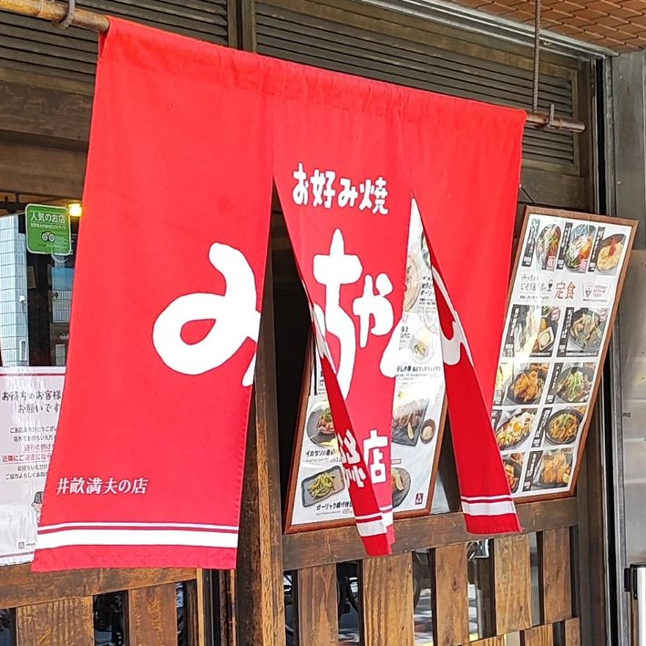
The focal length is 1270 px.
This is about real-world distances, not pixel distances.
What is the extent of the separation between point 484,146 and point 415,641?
215 cm

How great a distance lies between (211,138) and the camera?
9.93 feet

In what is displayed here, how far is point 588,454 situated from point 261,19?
263cm

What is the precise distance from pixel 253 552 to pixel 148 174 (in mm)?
1831

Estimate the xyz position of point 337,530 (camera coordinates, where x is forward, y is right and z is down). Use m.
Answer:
(4.64, 0.05, 0.75)

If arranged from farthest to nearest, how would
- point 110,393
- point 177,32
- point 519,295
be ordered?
point 519,295
point 177,32
point 110,393

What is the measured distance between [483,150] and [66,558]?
178 cm

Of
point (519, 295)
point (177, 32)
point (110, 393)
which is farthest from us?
point (519, 295)

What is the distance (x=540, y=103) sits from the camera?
18.3ft

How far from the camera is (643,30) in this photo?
5.47 m

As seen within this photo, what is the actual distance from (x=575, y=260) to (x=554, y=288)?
160 mm

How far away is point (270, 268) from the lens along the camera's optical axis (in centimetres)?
450

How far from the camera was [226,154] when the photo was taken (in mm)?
3063

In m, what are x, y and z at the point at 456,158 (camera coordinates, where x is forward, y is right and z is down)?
(3.68, 0.39, -0.48)

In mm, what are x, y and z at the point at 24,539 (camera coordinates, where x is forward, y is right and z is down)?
(3689, -869, 630)

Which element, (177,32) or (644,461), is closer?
(177,32)

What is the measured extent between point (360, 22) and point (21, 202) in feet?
5.22

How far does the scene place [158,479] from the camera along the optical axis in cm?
289

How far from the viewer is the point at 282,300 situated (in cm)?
451

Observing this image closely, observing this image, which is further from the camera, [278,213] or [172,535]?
[278,213]

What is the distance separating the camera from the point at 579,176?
5802mm

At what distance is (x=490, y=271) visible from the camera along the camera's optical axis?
372 cm

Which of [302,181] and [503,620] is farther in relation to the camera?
[503,620]
